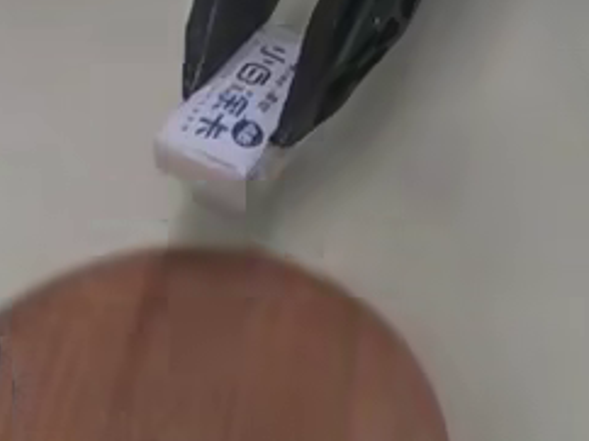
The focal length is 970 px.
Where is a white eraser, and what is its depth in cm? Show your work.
Pixel: (210, 142)
Opposite edges: (187, 183), (294, 69)
Size in the image = √((294 - 187)² + (183 - 69)²) = 156 px
Real size ≈ 4.0 cm
Distance from the camera = focal length · real size / size in the image = 970 · 4.0 / 156 = 24.9 cm
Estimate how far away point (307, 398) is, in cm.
23.1
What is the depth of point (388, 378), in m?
0.231
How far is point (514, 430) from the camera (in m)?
0.225
